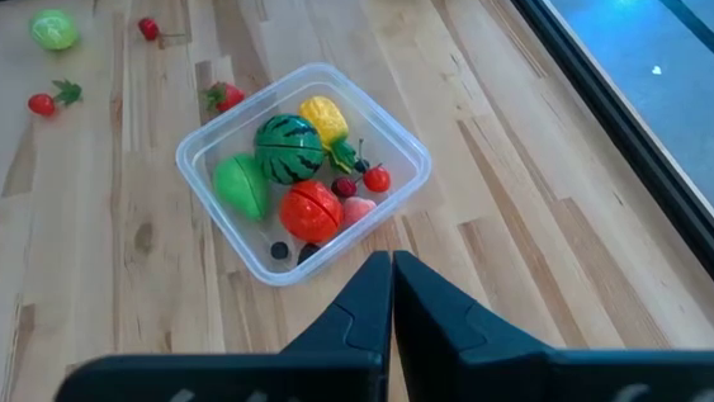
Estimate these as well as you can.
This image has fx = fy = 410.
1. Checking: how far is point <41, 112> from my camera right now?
approx. 452 mm
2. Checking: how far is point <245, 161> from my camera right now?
approx. 377 mm
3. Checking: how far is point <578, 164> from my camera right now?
approx. 409 mm
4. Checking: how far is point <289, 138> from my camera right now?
approx. 363 mm
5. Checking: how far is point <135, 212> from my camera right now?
approx. 402 mm
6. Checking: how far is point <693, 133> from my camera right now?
approx. 1359 mm
